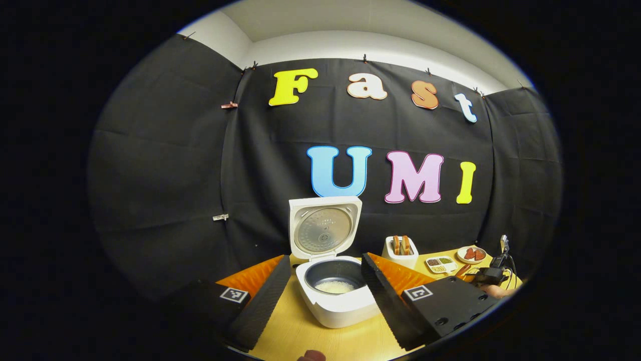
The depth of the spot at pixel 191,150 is 57.1cm.
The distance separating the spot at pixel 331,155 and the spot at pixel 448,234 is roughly 95.0cm.
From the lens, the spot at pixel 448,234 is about 74.5cm away.
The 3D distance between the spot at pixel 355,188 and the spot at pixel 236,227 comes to 73.9cm.
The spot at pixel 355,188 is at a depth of 80.5cm.
